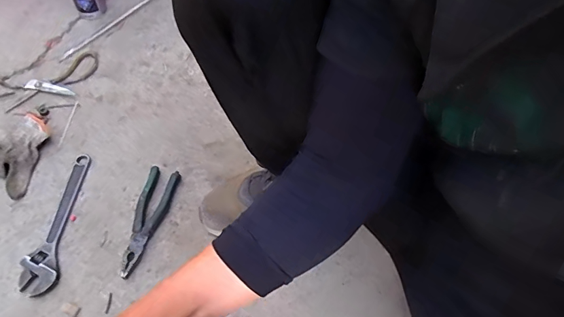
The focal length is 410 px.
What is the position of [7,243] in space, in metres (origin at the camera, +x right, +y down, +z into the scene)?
(-0.426, 0.132, 0.628)

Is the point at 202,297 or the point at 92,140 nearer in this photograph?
the point at 202,297

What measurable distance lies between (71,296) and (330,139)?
1.595ft

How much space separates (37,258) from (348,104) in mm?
547

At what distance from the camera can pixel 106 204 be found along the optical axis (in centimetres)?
68.1

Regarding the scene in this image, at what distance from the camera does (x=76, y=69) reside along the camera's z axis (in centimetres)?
84.0

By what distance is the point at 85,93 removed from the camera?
0.811 m

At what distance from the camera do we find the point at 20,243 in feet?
2.079

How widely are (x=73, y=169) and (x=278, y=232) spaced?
19.89 inches

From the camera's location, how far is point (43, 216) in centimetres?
66.1

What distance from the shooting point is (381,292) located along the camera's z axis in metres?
0.623

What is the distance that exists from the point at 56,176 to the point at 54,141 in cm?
7.4

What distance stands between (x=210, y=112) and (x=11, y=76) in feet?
1.328

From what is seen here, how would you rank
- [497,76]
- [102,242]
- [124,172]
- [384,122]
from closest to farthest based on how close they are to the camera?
[497,76] → [384,122] → [102,242] → [124,172]

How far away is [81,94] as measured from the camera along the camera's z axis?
0.807 m

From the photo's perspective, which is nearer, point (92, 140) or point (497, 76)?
point (497, 76)

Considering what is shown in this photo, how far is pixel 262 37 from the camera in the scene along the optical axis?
0.309 metres

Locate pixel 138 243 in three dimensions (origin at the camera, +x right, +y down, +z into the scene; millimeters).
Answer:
(-224, 133, 634)

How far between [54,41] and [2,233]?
452mm

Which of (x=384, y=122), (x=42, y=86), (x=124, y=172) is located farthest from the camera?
(x=42, y=86)

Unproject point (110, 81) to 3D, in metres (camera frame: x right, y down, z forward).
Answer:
(-0.353, -0.157, 0.832)

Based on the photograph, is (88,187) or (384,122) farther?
(88,187)

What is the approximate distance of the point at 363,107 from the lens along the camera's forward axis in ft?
1.053
